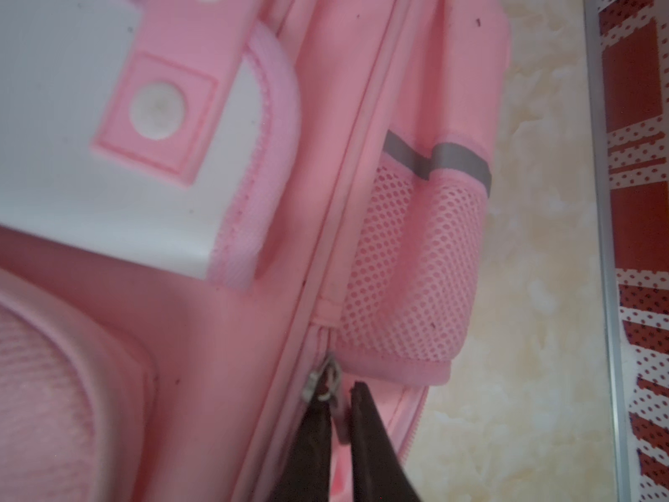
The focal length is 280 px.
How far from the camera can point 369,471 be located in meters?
0.06

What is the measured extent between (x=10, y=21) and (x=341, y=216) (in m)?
0.10

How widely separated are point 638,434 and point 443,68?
12.56 inches

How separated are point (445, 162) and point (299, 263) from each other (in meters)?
0.07

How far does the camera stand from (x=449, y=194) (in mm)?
104

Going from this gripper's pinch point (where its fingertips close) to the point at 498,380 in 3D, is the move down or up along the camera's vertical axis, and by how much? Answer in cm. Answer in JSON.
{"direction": "down", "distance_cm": 2.8}

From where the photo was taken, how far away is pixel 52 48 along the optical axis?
0.231ft

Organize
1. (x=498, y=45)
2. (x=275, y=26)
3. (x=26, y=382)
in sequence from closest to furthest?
(x=26, y=382) → (x=275, y=26) → (x=498, y=45)

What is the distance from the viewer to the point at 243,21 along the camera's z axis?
0.252ft

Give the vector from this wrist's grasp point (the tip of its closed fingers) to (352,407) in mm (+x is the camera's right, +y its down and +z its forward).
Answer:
(5, -6, -11)

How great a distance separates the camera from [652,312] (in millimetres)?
221

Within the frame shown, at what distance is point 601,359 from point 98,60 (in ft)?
1.00

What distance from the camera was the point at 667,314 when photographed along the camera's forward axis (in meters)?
0.21

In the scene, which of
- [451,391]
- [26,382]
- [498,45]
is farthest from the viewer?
[451,391]

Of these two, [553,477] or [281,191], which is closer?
[281,191]

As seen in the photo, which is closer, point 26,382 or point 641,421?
point 26,382

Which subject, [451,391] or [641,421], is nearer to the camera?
[451,391]

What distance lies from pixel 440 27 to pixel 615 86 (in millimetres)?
228

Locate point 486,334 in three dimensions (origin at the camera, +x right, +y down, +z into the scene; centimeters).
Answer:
(9.7, 5.0, 18.0)

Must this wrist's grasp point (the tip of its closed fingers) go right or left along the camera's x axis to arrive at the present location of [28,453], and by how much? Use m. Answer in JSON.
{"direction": "left", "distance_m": 0.067}

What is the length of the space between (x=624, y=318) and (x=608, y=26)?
0.735 ft

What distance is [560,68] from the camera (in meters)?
0.20

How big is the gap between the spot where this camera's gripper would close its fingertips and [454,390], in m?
0.11

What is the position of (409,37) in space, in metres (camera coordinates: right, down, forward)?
(0.026, -0.069, 0.097)

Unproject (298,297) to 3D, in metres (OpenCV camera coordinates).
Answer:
(-0.010, 0.013, 0.081)

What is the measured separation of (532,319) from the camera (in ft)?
0.62

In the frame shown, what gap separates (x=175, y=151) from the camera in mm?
73
